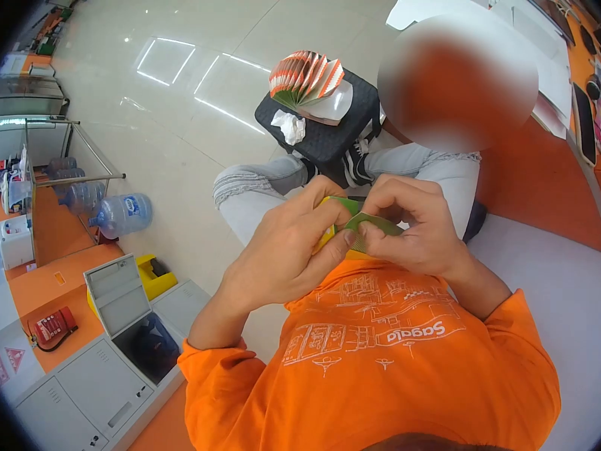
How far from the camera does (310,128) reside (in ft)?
1.977

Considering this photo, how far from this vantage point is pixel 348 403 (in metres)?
0.160

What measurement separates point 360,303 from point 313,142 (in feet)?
1.434

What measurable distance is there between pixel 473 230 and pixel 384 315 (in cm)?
94.0

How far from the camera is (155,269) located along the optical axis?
132.7 cm

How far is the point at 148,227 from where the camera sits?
4.375ft

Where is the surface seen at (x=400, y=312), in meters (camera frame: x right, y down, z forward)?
(0.140, 0.123, 0.289)

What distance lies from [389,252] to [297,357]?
16.2cm

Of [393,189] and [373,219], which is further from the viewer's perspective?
[373,219]

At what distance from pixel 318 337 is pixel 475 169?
0.504 meters

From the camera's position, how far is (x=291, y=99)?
0.466 m

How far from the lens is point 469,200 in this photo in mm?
442

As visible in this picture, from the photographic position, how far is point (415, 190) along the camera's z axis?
0.555ft

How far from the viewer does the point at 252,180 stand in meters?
0.527

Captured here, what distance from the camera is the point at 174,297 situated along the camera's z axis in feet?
4.130

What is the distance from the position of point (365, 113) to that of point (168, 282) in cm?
141.9

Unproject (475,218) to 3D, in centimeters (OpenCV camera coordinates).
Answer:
(83.2, -3.7, 86.5)

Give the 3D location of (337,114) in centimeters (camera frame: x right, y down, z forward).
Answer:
(9.2, -28.6, 53.7)

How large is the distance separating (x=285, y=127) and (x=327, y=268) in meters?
0.489
